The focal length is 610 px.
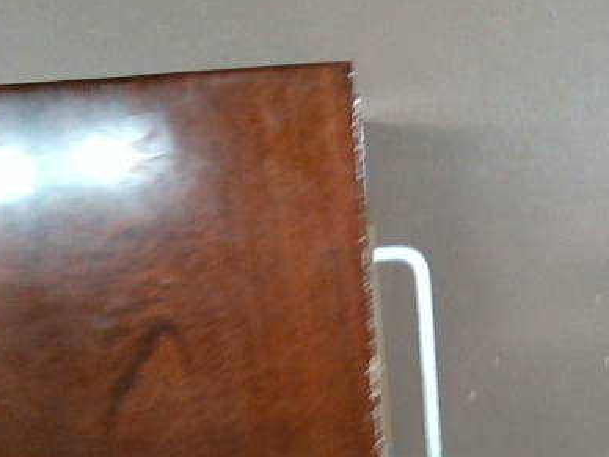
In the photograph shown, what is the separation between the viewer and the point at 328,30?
498 mm

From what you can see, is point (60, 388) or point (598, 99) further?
point (598, 99)

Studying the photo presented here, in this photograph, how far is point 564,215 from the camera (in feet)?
1.604

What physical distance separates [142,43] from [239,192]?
268mm

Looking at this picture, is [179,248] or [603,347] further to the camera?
[603,347]

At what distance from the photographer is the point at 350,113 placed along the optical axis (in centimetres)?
28.8

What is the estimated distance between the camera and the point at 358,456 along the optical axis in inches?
11.55

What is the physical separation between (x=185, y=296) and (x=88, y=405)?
0.238 ft

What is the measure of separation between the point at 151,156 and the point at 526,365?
14.12 inches

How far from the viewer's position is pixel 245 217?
293 mm

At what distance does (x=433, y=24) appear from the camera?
49.2 centimetres

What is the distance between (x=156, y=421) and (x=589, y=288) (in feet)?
1.210

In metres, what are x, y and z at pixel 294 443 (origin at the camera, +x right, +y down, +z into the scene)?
(-0.005, 0.107, 0.296)

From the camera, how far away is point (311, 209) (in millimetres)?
291

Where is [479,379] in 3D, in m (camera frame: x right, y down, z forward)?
(0.149, 0.129, 0.497)

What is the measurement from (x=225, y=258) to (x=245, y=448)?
9.4cm

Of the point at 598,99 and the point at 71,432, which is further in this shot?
the point at 598,99

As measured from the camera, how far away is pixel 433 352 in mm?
499

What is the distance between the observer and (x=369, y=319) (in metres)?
0.292

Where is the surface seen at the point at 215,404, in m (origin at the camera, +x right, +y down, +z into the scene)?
(-0.043, 0.086, 0.298)

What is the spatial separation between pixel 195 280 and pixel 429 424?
0.963 ft
